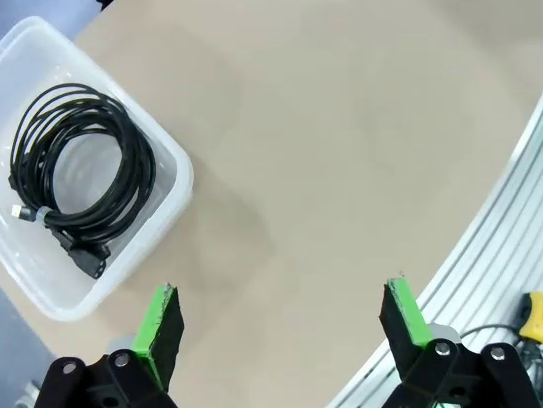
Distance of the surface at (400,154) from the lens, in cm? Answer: 42.3 centimeters
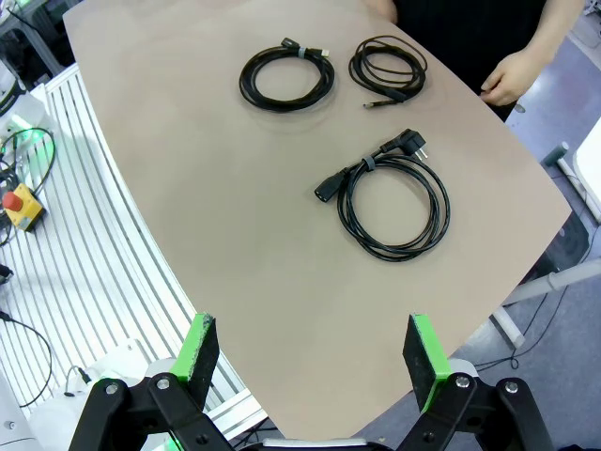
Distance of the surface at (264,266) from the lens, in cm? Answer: 43.8 centimeters
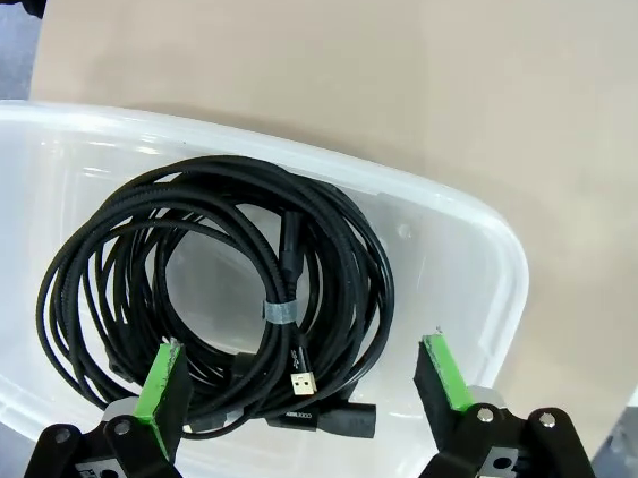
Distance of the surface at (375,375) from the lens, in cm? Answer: 30.9 centimeters
